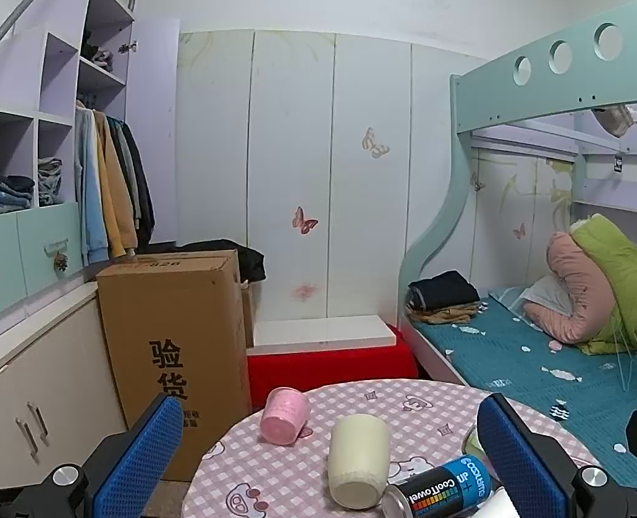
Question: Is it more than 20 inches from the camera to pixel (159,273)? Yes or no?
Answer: yes

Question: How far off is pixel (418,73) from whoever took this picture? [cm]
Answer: Pixel (418,73) sits about 177.0 centimeters away.

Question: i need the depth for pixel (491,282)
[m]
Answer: The camera is 2.019 meters from pixel (491,282).

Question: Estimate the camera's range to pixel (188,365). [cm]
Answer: It's about 114.0 centimeters away.

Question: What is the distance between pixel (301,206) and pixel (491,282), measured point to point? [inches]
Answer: Looks like 45.4 inches.

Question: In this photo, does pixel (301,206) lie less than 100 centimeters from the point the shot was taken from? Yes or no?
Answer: no

